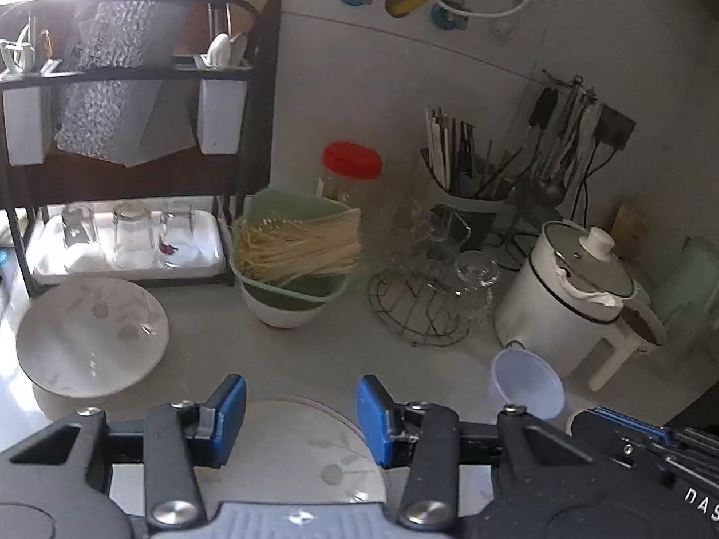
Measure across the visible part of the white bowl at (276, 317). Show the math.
True span ≈ 8.6 cm
Edge pixels: (244, 301), (313, 318)
Apparent span = √((313 - 244)² + (318 - 301)²) = 71 px
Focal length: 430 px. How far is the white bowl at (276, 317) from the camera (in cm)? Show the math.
Distance = focal length · true span / apparent span = 430 · 8.6 / 71 = 52.1 cm
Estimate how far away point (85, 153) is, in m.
0.423
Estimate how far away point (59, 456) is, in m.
0.078
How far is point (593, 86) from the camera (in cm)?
69.2
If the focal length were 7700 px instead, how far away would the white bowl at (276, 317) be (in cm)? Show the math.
Distance = focal length · true span / apparent span = 7700 · 8.6 / 71 = 932.7 cm
